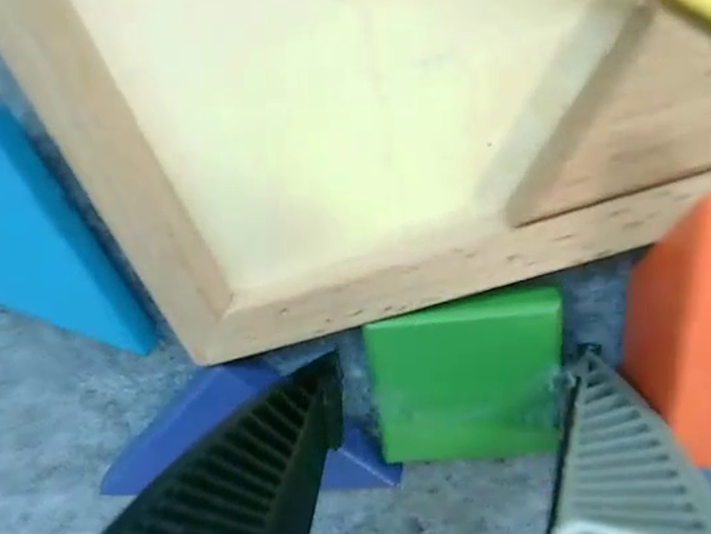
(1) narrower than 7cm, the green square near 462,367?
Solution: Yes.
